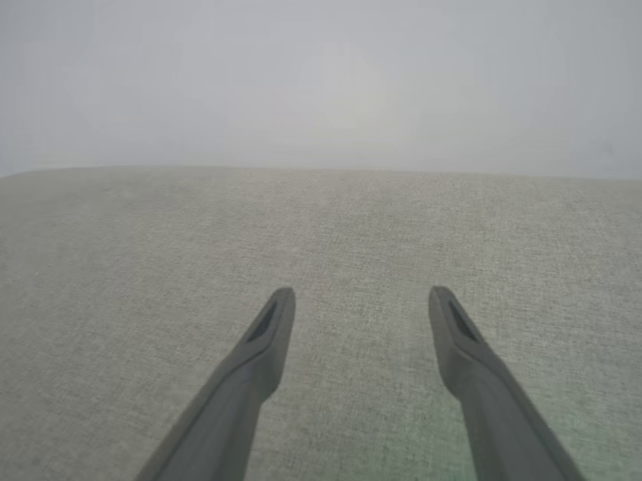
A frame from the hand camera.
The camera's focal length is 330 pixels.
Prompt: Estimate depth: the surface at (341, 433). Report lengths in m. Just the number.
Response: 0.128

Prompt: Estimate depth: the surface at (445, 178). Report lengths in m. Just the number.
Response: 0.267

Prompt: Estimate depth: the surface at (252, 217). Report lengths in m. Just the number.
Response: 0.258

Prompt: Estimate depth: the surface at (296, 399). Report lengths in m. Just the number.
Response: 0.141

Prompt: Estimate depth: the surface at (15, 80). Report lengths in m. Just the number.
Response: 0.569

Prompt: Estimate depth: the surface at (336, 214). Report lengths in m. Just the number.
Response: 0.244

